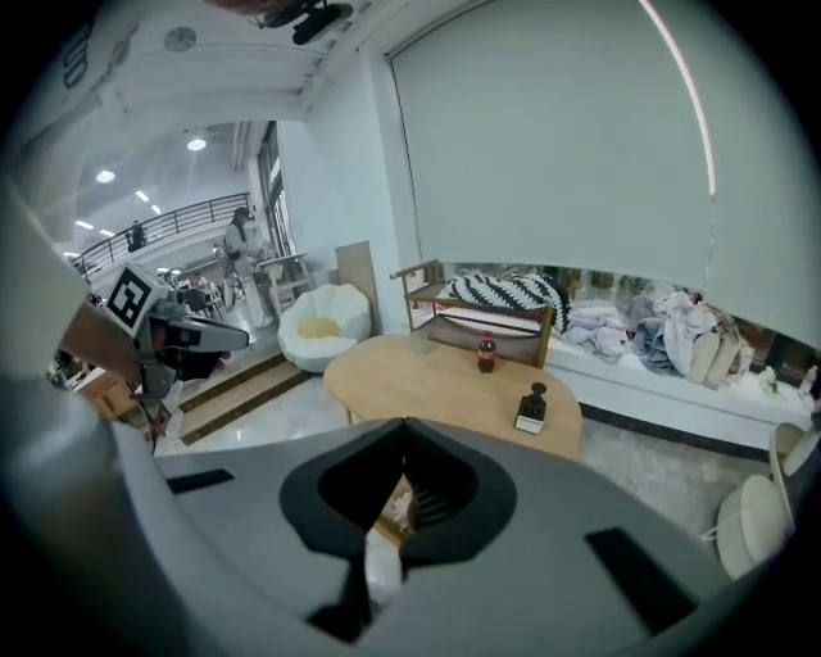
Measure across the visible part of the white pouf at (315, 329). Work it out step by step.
Actual size: about 86.4 cm
Opposite edges: (284, 354), (362, 294)
Apparent size = sqrt((362 - 284)^2 + (354 - 294)^2) = 98 px
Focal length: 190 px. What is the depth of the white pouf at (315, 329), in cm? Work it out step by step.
Depth = focal length * actual size / apparent size = 190 * 86.4 / 98 = 167.5 cm
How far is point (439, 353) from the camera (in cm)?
86.1
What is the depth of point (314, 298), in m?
1.863
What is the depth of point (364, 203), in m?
1.375
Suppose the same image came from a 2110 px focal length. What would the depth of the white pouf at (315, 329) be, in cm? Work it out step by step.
Depth = focal length * actual size / apparent size = 2110 * 86.4 / 98 = 1860.2 cm
